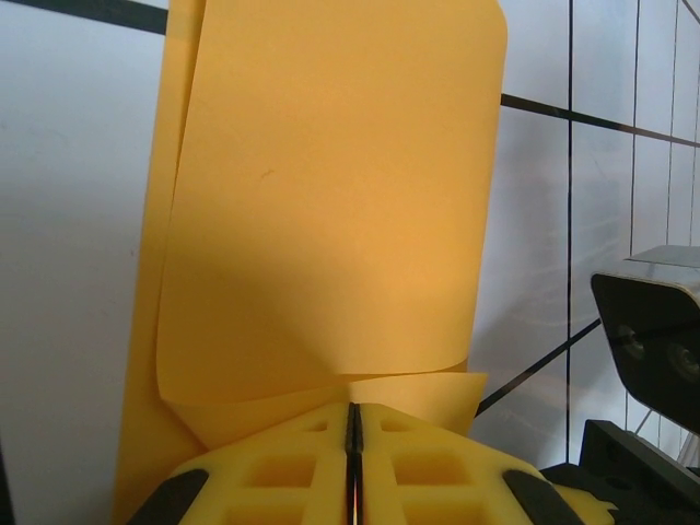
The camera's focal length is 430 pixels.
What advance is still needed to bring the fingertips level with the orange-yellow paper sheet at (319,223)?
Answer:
1.6 centimetres
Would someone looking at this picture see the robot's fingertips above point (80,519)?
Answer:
yes
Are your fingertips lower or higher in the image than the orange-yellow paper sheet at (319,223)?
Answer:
lower
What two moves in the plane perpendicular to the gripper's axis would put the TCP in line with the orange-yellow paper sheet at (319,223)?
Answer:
left: 0.7 centimetres, up: 4.0 centimetres
